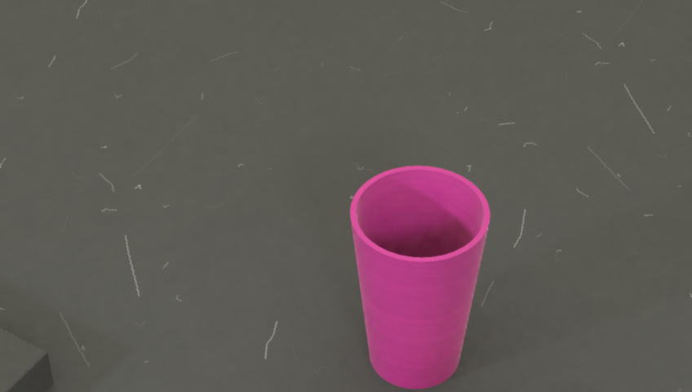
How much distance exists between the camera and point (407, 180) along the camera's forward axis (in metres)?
0.864

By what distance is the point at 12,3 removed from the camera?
1155 millimetres

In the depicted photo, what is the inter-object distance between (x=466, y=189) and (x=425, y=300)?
64 mm

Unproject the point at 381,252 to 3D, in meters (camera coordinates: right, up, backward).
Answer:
(0.018, -0.028, -0.814)

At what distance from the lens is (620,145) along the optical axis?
3.411ft

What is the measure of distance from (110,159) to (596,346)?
0.331m

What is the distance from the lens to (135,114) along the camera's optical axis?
3.491 ft

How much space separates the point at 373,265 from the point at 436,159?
21.6cm

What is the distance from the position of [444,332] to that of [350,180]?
0.185 meters

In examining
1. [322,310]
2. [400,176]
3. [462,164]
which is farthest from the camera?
[462,164]

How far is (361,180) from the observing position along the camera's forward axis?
3.334 feet

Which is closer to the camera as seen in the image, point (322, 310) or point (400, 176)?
point (400, 176)

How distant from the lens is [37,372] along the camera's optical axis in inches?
34.46

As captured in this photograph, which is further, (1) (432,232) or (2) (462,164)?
(2) (462,164)

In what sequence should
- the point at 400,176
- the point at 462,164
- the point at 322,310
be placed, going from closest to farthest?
the point at 400,176 < the point at 322,310 < the point at 462,164

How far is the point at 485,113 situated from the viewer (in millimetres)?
1064

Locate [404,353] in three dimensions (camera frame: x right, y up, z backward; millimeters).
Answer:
(31, -84, -868)

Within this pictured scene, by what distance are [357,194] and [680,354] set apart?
0.693ft

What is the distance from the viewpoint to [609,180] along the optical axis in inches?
39.97

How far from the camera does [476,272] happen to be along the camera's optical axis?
33.33 inches

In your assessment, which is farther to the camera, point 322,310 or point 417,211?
point 322,310

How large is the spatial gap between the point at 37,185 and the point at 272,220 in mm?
150

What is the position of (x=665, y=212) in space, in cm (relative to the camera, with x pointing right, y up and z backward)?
(19.5, -1.0, -99.4)
